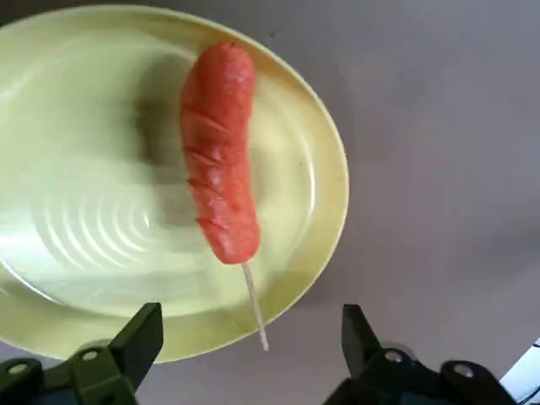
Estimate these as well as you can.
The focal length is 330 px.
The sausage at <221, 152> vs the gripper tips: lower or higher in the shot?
higher

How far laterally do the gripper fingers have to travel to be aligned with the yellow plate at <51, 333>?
108 mm left

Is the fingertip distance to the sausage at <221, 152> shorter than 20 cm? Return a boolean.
true

